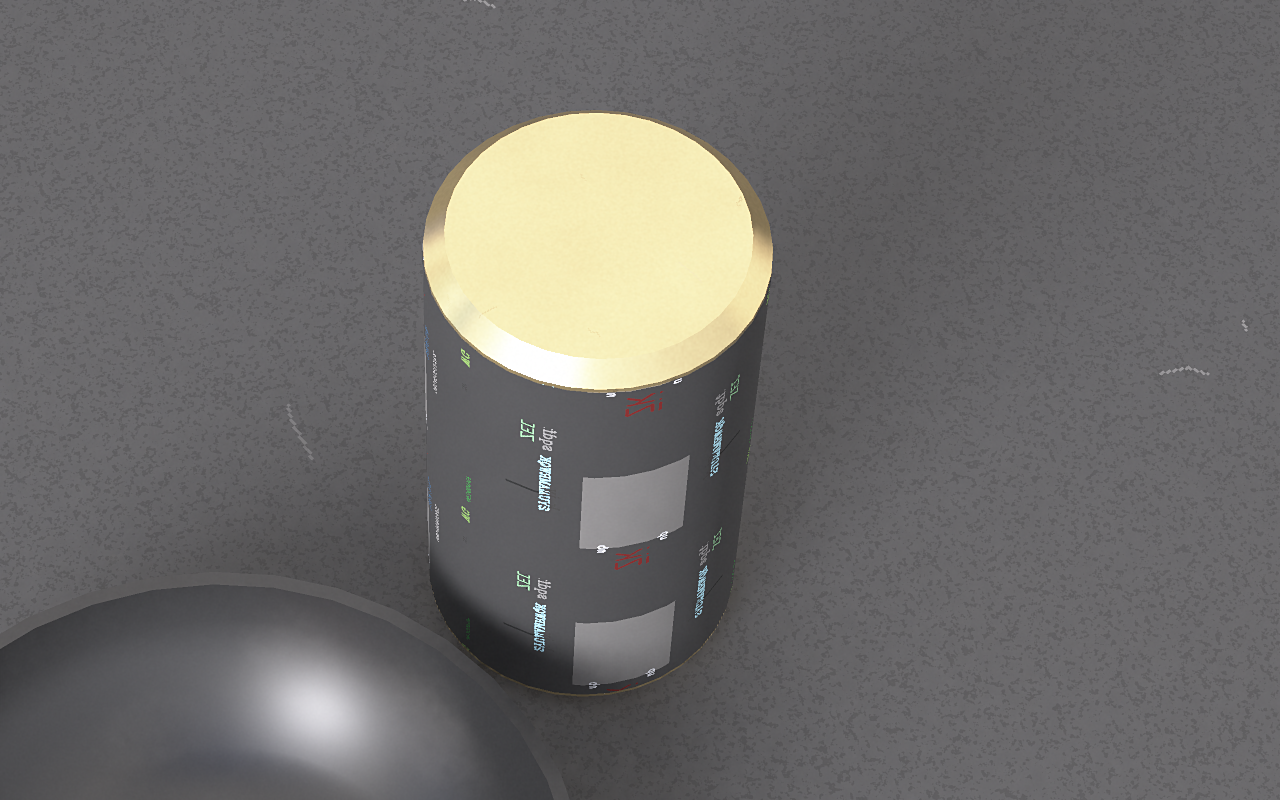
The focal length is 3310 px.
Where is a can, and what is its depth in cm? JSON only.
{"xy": [590, 396], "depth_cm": 60.6}
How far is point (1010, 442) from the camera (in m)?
0.74
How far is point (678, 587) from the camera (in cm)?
67.3
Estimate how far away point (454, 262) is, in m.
0.61
